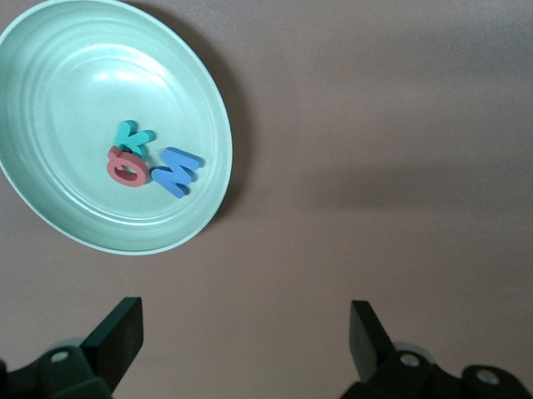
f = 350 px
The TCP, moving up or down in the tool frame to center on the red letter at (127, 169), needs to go six centimetres up.
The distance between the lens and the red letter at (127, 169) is twenty-nine centimetres.
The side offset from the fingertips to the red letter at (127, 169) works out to eleven centimetres to the left.
